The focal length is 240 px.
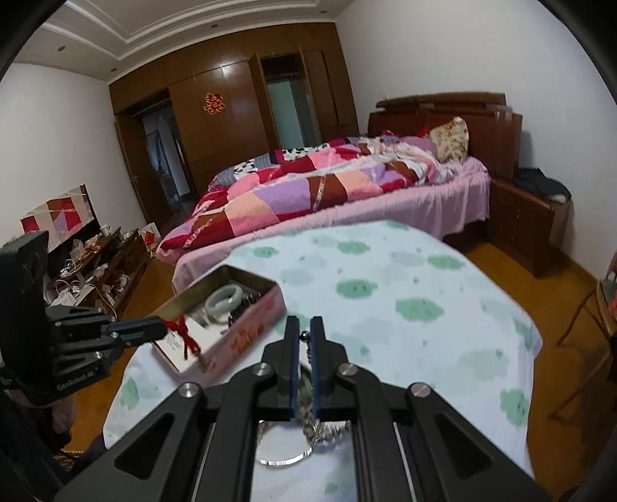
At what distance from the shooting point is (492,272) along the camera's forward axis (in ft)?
3.44

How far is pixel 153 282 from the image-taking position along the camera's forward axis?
5.953 ft

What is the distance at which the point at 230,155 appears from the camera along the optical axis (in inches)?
117.06

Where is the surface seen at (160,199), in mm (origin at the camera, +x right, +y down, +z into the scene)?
(-2394, -1082, 3409)

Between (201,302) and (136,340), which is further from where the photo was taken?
(201,302)

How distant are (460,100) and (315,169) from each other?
134.2 centimetres

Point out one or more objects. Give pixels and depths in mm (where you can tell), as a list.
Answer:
- patchwork quilt (328, 185): 1071 mm
- silver bangle (282, 456)
- cord (185, 335)
- pink tin box (247, 331): 300 mm

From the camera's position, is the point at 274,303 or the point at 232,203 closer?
the point at 274,303

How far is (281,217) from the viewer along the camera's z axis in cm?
102.0

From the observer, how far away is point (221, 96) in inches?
99.04

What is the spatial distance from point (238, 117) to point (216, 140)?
0.44 metres

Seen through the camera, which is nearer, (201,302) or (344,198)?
(201,302)

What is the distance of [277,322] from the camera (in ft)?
1.12

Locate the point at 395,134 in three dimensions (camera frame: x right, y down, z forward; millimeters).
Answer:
(971, -1321, 2019)

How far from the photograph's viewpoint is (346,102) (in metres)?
2.93

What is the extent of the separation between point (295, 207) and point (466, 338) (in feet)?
2.96

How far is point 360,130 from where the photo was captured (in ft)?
10.37

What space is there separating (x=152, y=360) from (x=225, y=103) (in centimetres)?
337.2
